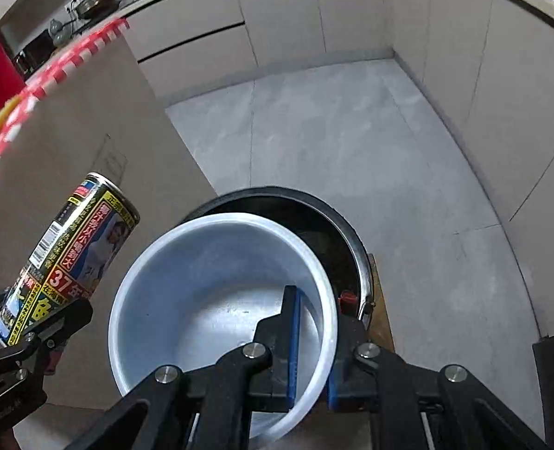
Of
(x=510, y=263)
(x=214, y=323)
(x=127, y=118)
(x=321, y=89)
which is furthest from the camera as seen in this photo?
(x=321, y=89)

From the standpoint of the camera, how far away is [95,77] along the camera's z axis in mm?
396

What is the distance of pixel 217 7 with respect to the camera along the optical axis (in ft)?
4.042

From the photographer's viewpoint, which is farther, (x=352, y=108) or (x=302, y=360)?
(x=352, y=108)

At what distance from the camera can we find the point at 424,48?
105.3 cm

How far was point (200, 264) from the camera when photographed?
0.396ft

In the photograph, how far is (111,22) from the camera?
42.8cm

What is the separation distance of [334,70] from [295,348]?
1.837 metres

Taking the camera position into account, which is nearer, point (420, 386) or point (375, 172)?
point (420, 386)

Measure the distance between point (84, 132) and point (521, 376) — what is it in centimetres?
132.2

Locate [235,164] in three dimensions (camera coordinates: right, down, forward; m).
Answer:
(-0.202, -0.286, 1.334)

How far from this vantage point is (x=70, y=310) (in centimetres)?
12.8

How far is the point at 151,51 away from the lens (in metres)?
1.420

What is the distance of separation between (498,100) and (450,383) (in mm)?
1012

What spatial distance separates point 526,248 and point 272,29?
1.675 m

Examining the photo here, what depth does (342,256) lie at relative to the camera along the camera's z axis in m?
0.283

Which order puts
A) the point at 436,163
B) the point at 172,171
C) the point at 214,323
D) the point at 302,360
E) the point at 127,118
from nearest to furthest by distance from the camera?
the point at 302,360, the point at 214,323, the point at 127,118, the point at 172,171, the point at 436,163

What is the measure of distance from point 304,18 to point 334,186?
1.058m

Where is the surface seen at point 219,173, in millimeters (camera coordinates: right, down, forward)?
(-280, -244, 1331)

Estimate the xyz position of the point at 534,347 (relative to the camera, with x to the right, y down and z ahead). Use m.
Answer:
(0.864, 0.433, 0.603)

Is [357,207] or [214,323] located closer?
[214,323]

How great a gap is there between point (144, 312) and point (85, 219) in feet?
0.285

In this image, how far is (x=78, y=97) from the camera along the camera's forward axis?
1.170 ft
